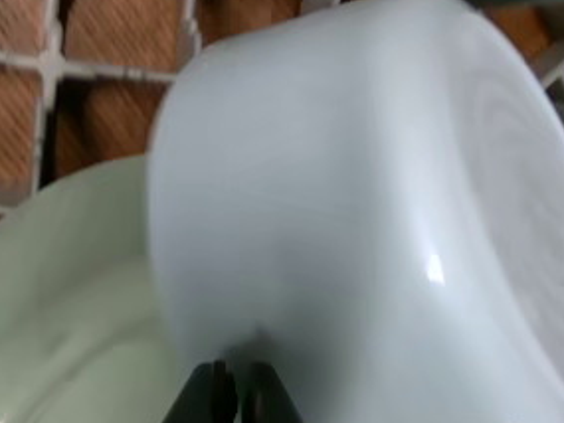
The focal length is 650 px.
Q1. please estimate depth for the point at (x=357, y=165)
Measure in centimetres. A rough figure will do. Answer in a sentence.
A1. That's 9 centimetres.

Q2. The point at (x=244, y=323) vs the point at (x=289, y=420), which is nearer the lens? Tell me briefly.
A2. The point at (x=289, y=420).

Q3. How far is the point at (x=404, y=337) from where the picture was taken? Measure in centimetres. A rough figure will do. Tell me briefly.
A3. Roughly 9 centimetres.

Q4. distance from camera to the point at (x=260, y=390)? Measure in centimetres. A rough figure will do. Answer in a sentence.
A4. It's about 8 centimetres away.

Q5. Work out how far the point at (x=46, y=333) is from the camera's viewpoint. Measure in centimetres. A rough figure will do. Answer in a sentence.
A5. It's about 11 centimetres away.

